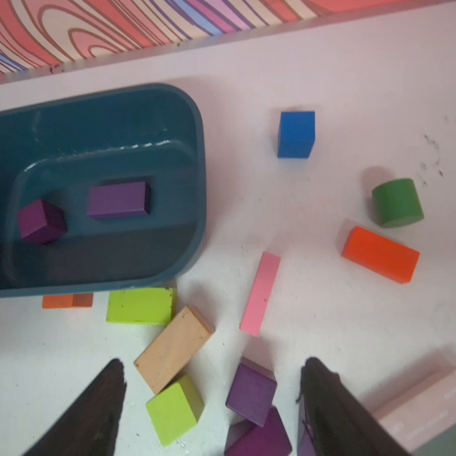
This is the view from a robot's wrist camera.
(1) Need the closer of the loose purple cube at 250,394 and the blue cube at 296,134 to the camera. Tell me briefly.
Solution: the loose purple cube
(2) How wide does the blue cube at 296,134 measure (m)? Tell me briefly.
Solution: Somewhere near 0.032 m.
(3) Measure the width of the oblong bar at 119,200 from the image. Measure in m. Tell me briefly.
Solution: That'd be about 0.034 m.
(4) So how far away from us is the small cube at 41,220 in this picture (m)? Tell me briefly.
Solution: Somewhere near 0.250 m.
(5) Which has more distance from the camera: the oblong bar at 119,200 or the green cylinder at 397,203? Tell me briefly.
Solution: The oblong bar, by depth.
